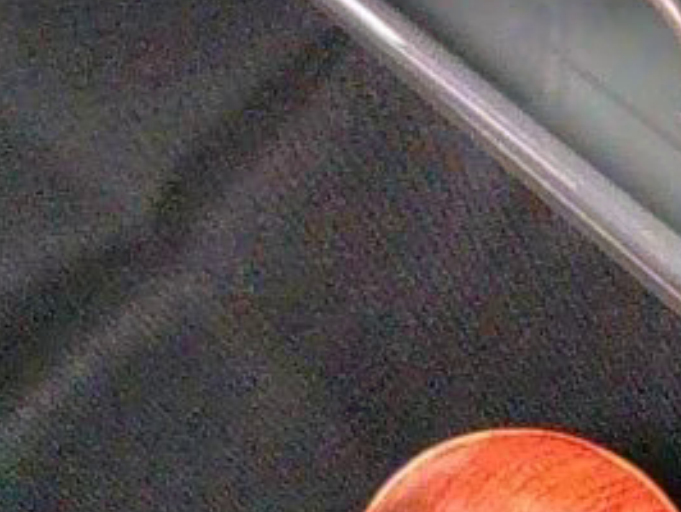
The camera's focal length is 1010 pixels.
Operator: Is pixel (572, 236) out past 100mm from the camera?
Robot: yep
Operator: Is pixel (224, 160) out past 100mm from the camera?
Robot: yep
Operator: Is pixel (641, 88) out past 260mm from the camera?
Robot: nope
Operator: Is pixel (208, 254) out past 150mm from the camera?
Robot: yep
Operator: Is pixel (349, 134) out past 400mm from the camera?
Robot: nope
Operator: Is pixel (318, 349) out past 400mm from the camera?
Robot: nope
